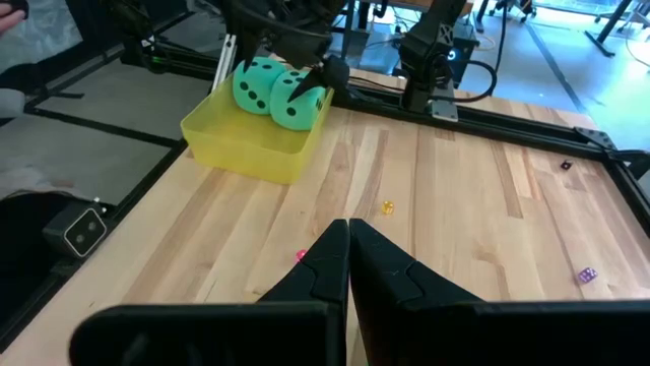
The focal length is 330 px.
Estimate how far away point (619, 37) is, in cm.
372.5
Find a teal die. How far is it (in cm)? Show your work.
Location: (254, 81)
Edges: (245, 110), (265, 57)
Apparent size = √((265 - 245)² + (110 - 57)²) = 57 px
Physical size ≈ 10.5 cm
Distance = focal length · physical size / apparent size = 330 · 10.5 / 57 = 60.8 cm
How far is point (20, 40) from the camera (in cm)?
200.4
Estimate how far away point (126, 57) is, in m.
0.744
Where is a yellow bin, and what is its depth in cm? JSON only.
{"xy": [249, 147], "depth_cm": 46.4}
